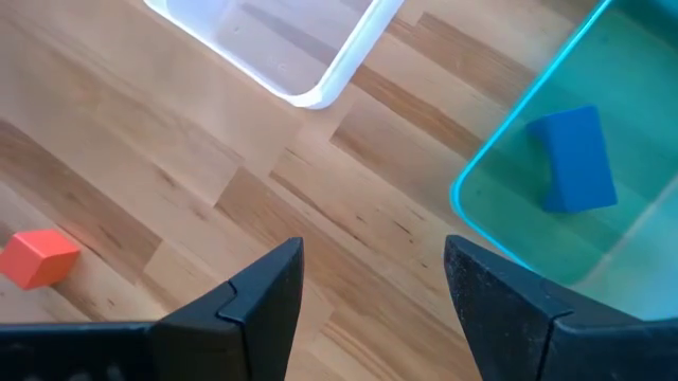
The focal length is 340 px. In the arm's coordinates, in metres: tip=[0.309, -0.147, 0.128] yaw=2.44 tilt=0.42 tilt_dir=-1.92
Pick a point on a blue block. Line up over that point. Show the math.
Blue block: at (568, 131)
Spot straight below the gripper: (389, 224)
Offset right in the picture ≈ 0.107 m
Offset up in the picture ≈ 0.059 m
Picture right, in the arm's axes = (cos(yaw), sin(yaw)) = (cos(2.44), sin(2.44)) = (-0.764, 0.645)
Picture up, in the arm's axes = (-sin(yaw), cos(yaw)) = (-0.645, -0.764)
Move = offset right × picture right + offset up × picture up = 0.107 × (-0.764, 0.645) + 0.059 × (-0.645, -0.764) = (-0.120, 0.024) m
Goal = tip + move = (0.309, -0.147) + (-0.120, 0.024) = (0.189, -0.123) m
Distance to move = √((-0.120)² + 0.024²) = 0.122 m
Lined up already (within 0.02 m)? 0.122 ≥ 0.02, so no
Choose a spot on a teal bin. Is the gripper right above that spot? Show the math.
Teal bin: at (604, 250)
Spot straight below the gripper: (389, 224)
Offset right in the picture ≈ 0.146 m
Offset up in the picture ≈ -0.015 m
Picture right, in the arm's axes = (cos(yaw), sin(yaw)) = (cos(2.44), sin(2.44)) = (-0.764, 0.645)
Picture up, in the arm's axes = (-sin(yaw), cos(yaw)) = (-0.645, -0.764)
Move = offset right × picture right + offset up × picture up = 0.146 × (-0.764, 0.645) + (-0.015) × (-0.645, -0.764) = (-0.102, 0.106) m
Goal = tip + move = (0.309, -0.147) + (-0.102, 0.106) = (0.207, -0.041) m
Distance to move = √((-0.102)² + 0.106²) = 0.147 m
Lined up (within 0.02 m)? 0.147 ≥ 0.02, so no
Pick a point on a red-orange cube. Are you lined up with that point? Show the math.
Red-orange cube: at (38, 257)
Spot straight below the gripper: (389, 224)
Offset right in the picture ≈ -0.248 m
Offset up in the picture ≈ -0.025 m
Picture right, in the arm's axes = (cos(yaw), sin(yaw)) = (cos(2.44), sin(2.44)) = (-0.764, 0.645)
Picture up, in the arm's axes = (-sin(yaw), cos(yaw)) = (-0.645, -0.764)
Move = offset right × picture right + offset up × picture up = -0.248 × (-0.764, 0.645) + (-0.025) × (-0.645, -0.764) = (0.206, -0.141) m
Goal = tip + move = (0.309, -0.147) + (0.206, -0.141) = (0.515, -0.288) m
Distance to move = √(0.206² + (-0.141)²) = 0.250 m
Lined up (within 0.02 m)? 0.250 ≥ 0.02, so no
